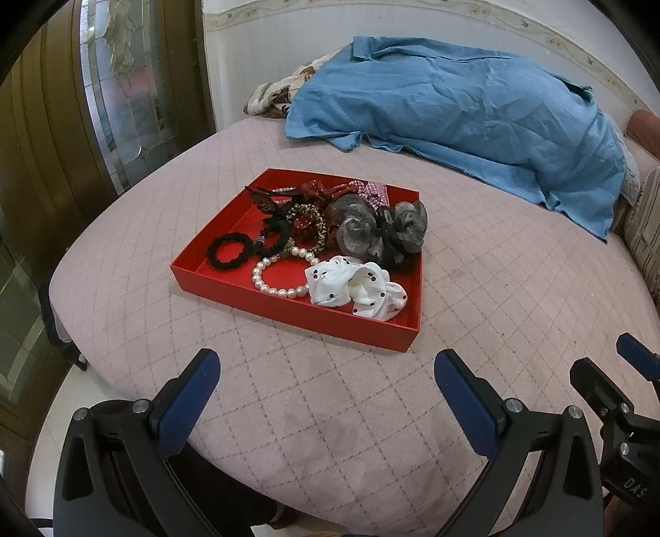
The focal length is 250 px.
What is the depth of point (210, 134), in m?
0.995
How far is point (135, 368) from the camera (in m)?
0.182
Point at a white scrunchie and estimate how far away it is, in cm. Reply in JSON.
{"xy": [340, 280], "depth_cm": 18.3}
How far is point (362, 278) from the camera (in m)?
0.192
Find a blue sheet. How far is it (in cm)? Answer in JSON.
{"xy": [489, 114], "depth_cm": 40.8}
